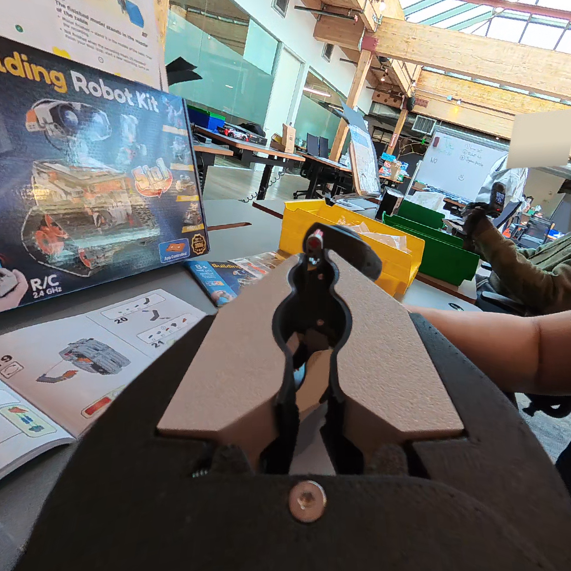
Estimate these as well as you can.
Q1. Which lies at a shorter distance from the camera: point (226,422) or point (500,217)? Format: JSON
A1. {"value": "point (226,422)"}

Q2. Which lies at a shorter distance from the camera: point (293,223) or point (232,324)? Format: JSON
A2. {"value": "point (232,324)"}

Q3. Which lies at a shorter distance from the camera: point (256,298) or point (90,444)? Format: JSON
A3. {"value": "point (90,444)"}

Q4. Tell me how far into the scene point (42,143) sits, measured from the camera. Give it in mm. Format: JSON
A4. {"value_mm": 312}

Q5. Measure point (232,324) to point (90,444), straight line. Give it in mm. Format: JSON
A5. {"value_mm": 41}

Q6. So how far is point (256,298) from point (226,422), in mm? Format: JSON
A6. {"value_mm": 44}

